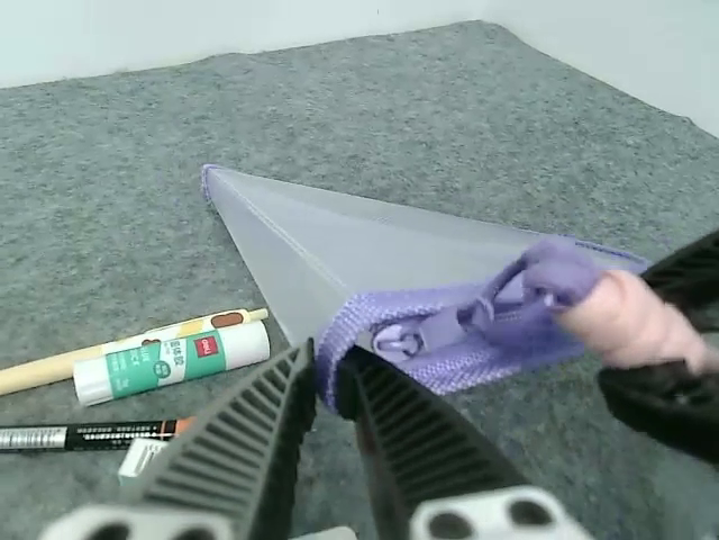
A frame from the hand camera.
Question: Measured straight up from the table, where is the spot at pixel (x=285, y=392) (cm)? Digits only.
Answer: 11.4

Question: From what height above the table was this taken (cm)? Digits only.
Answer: 20.7

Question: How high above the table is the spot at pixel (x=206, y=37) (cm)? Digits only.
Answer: 1.7

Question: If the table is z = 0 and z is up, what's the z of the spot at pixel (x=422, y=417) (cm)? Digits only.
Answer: 12.1

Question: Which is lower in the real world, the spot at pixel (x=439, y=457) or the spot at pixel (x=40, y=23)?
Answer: spot at pixel (x=40, y=23)

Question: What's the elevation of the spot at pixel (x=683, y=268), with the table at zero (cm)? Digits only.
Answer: 14.5

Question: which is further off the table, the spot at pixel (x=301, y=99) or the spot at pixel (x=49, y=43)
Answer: spot at pixel (x=49, y=43)

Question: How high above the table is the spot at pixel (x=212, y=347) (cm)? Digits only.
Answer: 1.6

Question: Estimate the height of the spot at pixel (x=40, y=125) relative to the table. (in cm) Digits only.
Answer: 0.0

